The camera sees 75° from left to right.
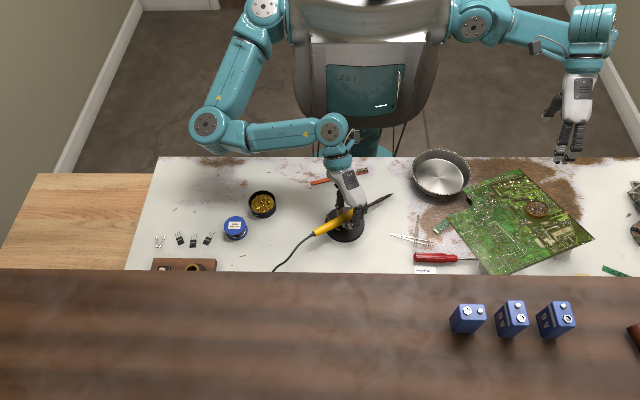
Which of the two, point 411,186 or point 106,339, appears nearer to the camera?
point 106,339

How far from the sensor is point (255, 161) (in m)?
1.17

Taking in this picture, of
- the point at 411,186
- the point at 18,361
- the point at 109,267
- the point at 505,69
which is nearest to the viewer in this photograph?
the point at 18,361

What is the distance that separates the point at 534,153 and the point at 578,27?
148.0cm

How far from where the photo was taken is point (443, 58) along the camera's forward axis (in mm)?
2527

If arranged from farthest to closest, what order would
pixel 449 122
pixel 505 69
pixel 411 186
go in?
1. pixel 505 69
2. pixel 449 122
3. pixel 411 186

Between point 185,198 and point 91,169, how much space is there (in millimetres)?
1334

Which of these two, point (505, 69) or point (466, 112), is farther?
point (505, 69)

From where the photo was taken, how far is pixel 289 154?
215.7 centimetres

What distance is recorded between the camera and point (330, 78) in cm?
108.5

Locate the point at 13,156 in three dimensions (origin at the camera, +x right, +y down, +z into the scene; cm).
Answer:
(-130.6, -18.5, 177.4)

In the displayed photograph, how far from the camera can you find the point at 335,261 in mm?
993

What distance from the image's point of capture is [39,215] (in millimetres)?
1284

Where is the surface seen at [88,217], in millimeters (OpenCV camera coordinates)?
(-709, 54, 1274)

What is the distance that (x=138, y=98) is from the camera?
2.42 metres

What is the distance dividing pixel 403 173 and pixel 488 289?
0.67 metres

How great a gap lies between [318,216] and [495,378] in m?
0.68

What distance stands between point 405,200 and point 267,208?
0.36 m

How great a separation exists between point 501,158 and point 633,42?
1655 mm

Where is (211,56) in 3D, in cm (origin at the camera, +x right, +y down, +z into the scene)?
(-68.1, -90.0, 261.1)

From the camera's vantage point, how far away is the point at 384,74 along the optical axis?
3.475 ft

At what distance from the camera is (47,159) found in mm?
1981

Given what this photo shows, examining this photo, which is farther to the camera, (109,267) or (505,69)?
(505,69)
